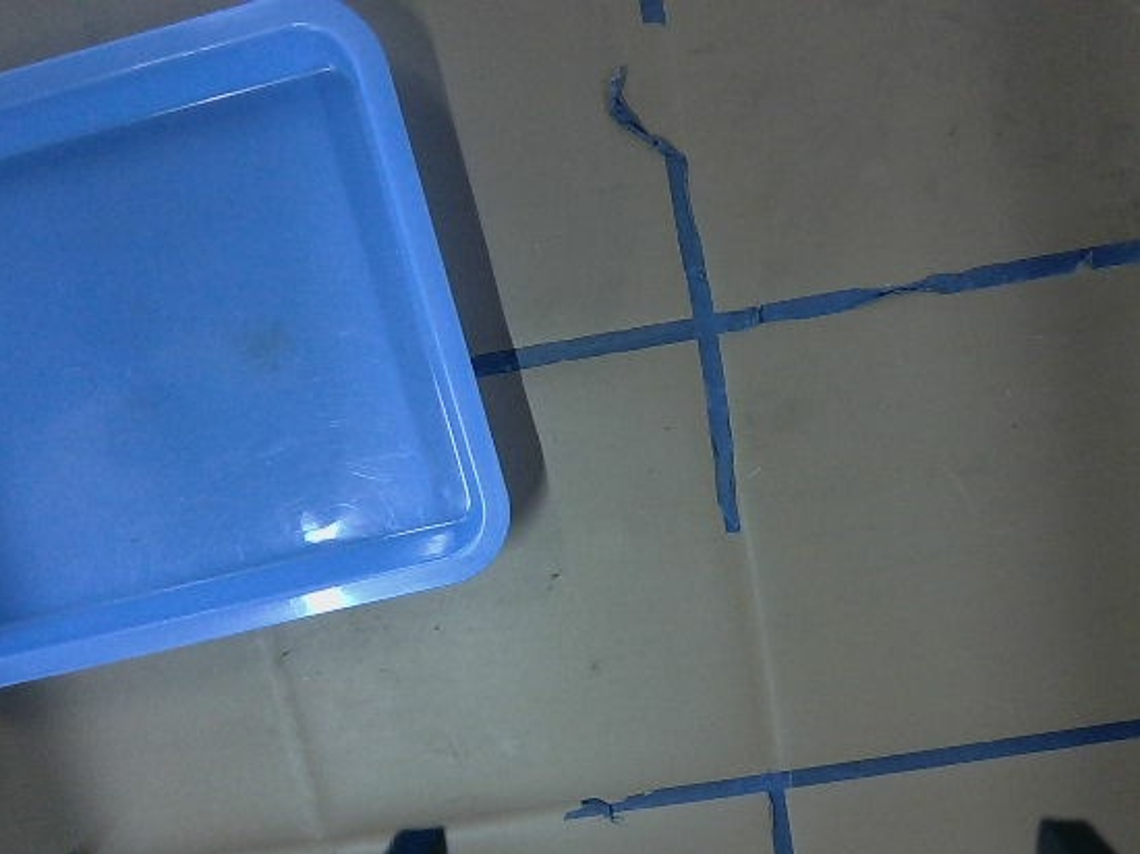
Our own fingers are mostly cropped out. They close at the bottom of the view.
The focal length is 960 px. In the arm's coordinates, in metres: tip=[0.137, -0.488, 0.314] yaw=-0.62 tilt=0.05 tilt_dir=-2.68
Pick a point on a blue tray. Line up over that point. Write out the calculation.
Blue tray: pixel (243, 444)
Going straight down, the gripper lands at: (706, 514)
Offset right in the picture ≈ -0.226 m
Offset up in the picture ≈ 0.040 m
Picture right, in the arm's axes = (cos(yaw), sin(yaw)) = (cos(-0.62), sin(-0.62)) = (0.814, -0.581)
Picture up, in the arm's axes = (-sin(yaw), cos(yaw)) = (0.581, 0.814)
Move = offset right · picture right + offset up · picture up = -0.226 · (0.814, -0.581) + 0.040 · (0.581, 0.814) = (-0.161, 0.164) m
Target = tip + move = (0.137, -0.488) + (-0.161, 0.164) = (-0.024, -0.324) m
Distance to move = √((-0.161)² + 0.164²) = 0.230 m
Lined up already (within 0.02 m)? 0.230 ≥ 0.02, so no
